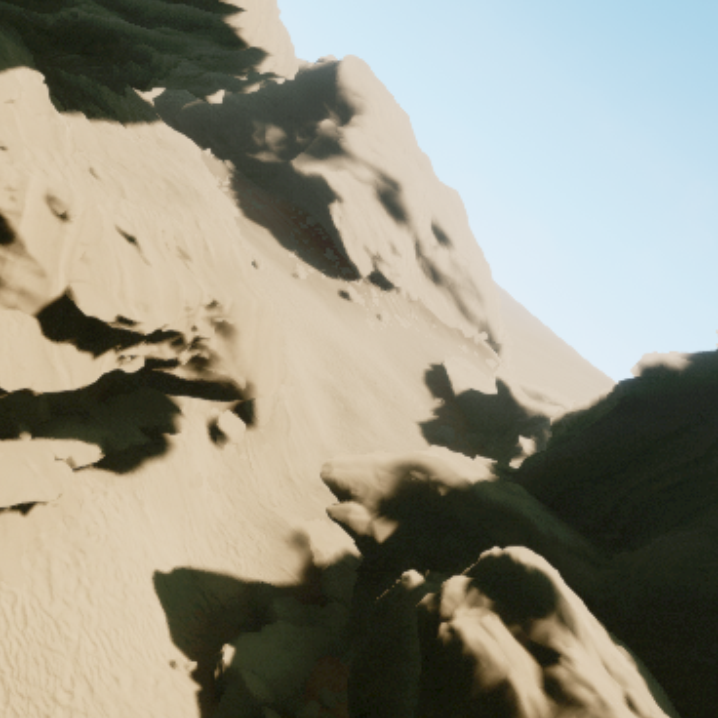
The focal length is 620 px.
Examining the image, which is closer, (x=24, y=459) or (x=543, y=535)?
(x=24, y=459)

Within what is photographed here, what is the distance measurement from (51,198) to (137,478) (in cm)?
1069

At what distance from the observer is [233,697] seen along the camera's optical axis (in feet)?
56.6

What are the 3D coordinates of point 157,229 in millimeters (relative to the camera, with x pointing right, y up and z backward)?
(-6409, 4171, -19087)

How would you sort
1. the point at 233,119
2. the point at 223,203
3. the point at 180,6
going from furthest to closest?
the point at 233,119
the point at 223,203
the point at 180,6

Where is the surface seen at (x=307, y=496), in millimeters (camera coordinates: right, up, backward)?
(-2513, -6184, -30537)

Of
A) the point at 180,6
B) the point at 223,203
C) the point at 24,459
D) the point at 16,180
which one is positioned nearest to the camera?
the point at 16,180

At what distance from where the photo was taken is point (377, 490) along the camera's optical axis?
21542 mm

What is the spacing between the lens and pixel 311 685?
19314 millimetres

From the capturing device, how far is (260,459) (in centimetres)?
2945

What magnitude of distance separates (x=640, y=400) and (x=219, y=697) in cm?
1686

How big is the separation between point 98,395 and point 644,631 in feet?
57.2

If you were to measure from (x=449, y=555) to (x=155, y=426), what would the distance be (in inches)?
457

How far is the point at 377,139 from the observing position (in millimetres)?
73295

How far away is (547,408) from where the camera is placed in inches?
1749

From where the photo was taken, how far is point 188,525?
23.0 metres

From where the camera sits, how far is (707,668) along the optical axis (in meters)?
14.6

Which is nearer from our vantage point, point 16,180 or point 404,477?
point 16,180

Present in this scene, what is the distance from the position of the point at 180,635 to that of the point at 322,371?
83.0 feet

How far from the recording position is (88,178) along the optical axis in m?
18.0

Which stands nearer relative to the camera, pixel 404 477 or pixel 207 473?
pixel 404 477

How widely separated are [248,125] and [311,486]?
173 ft

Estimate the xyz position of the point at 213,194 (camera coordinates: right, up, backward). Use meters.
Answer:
(-8.35, 9.53, -34.33)
